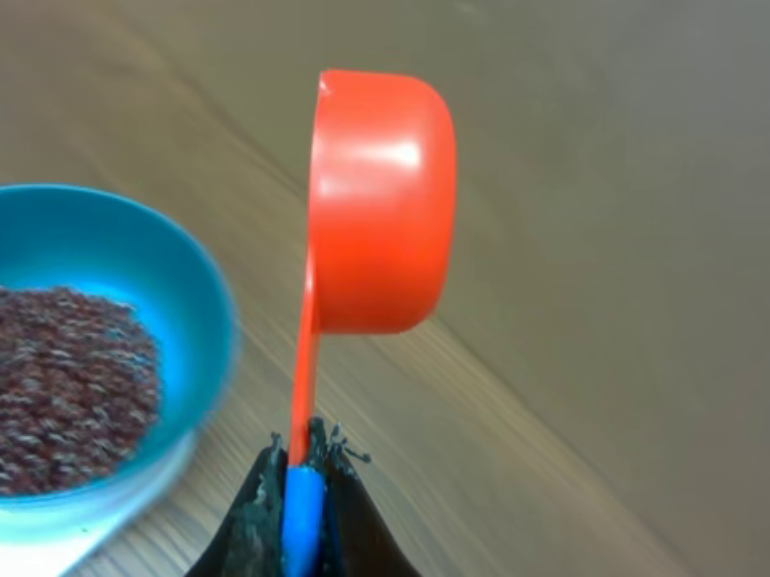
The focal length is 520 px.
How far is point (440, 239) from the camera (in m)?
0.104
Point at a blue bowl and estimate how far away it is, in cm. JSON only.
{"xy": [28, 234], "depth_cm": 28.9}
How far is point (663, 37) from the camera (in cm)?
28.7
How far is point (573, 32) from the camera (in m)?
0.314
